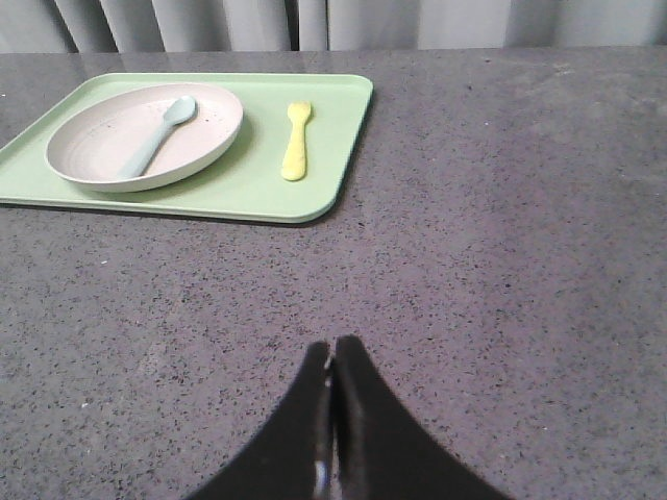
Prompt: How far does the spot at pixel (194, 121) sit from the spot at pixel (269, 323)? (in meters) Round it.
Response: Taking depth into account, the spot at pixel (269, 323) and the spot at pixel (194, 121) are 0.31m apart.

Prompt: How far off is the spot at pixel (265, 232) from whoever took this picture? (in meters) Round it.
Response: The spot at pixel (265, 232) lies at roughly 0.43m from the camera.

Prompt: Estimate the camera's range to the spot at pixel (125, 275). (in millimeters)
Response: Seen from the camera, the spot at pixel (125, 275) lies at a depth of 403mm.

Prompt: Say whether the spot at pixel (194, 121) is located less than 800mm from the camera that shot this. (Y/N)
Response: Y.

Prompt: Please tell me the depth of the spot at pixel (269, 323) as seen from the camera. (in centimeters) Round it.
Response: The range from the camera to the spot at pixel (269, 323) is 35cm.

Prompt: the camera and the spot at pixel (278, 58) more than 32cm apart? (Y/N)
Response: Y.

